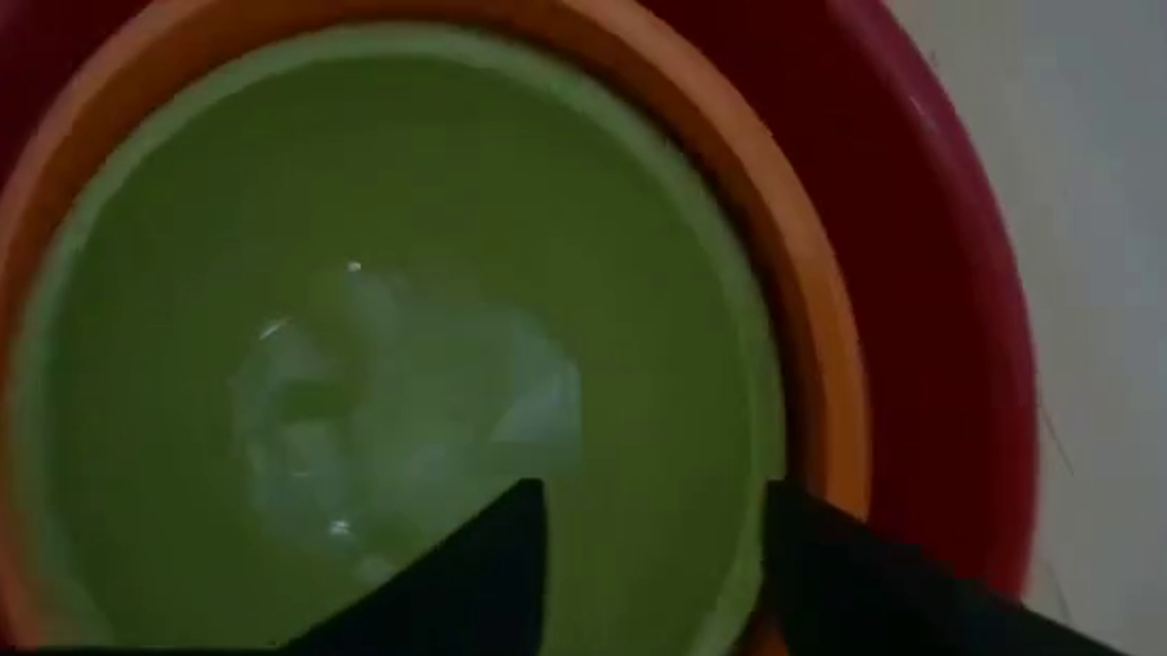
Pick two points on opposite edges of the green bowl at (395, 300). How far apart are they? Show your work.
True size ~ 16.5 cm
Opposite edges: (38, 279), (783, 466)
Size in pixels = sqrt((783 - 38)**2 + (466 - 279)**2) = 768 px
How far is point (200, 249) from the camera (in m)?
0.168
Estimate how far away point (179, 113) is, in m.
0.150
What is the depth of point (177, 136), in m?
0.151
